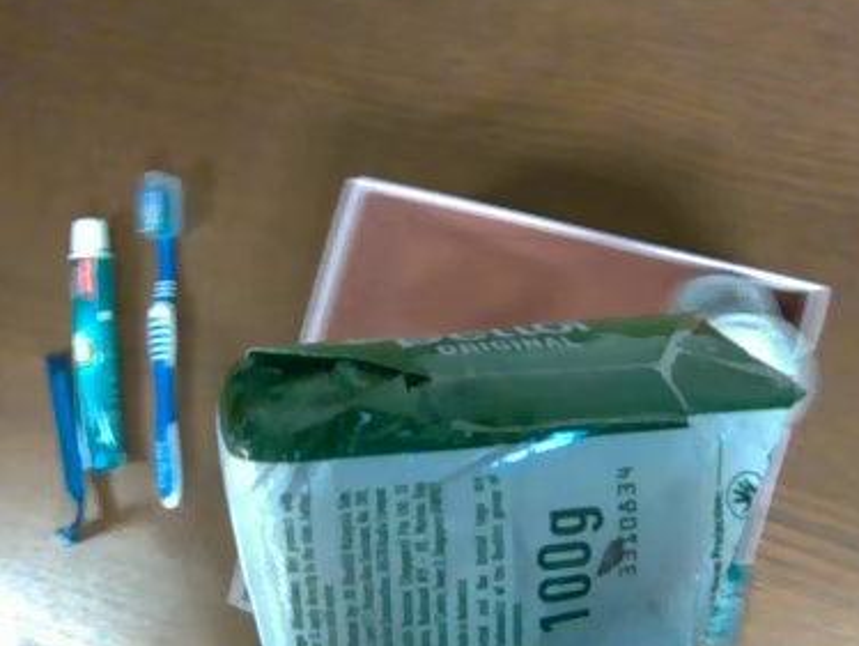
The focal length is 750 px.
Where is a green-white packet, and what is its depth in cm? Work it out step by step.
Position in the image: (481, 477)
Endpoints: (247, 579), (733, 549)
Apparent size = √((733 − 247)² + (579 − 549)²) = 487 px
Real size ≈ 4.3 cm
Distance = focal length × real size ÷ apparent size = 750 × 4.3 ÷ 487 = 6.6 cm
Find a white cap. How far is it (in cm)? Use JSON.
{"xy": [88, 226], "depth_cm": 42.9}
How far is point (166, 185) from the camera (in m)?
0.425
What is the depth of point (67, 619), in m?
0.443
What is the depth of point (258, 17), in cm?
43.5
